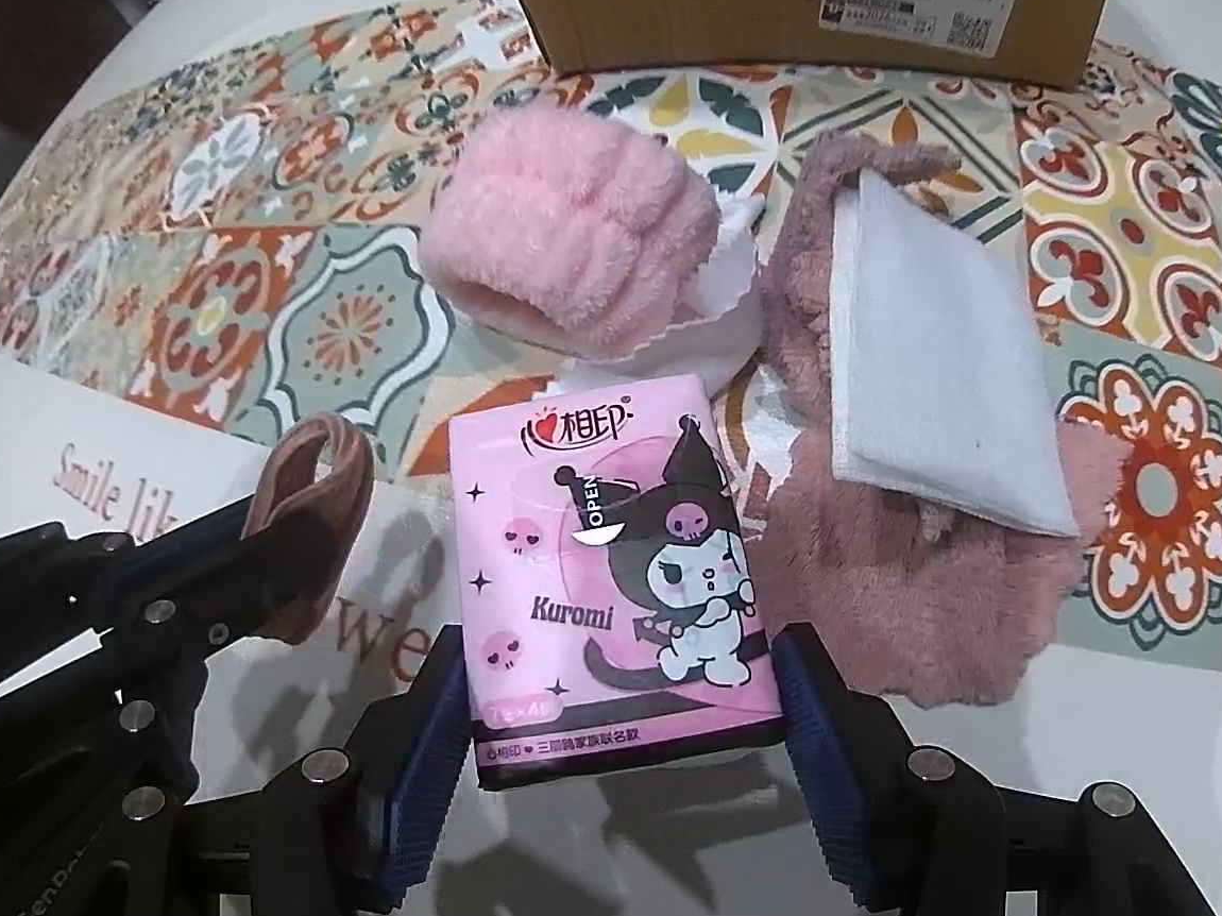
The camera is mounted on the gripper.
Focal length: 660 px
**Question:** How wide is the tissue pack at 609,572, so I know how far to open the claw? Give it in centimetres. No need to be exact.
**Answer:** About 5 centimetres across.

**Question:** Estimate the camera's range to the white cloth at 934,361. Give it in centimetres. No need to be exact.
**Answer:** That's 14 centimetres.

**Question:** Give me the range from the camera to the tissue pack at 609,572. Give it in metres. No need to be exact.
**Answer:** The depth is 0.10 metres.

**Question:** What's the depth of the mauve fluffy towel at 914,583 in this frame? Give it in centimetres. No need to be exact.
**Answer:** It's roughly 15 centimetres from the lens.

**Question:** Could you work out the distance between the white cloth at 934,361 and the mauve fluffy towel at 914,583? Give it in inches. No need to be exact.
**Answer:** approx 2 inches

